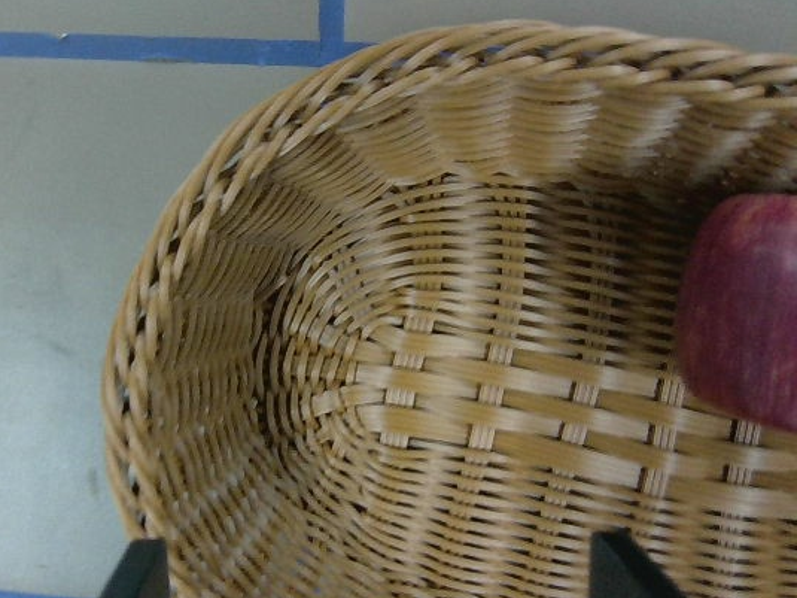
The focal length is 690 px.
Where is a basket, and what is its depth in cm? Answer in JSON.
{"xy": [395, 382], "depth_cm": 26.4}
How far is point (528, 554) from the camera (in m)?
0.27
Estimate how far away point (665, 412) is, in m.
0.25
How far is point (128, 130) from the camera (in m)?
0.28
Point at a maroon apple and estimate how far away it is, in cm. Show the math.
Location: (735, 330)
Edge pixels: (736, 196), (736, 415)
Size in pixels = 415 - 196 = 219 px
Physical size ~ 6.4 cm
Distance = focal length * physical size / size in pixels = 690 * 6.4 / 219 = 20.2 cm
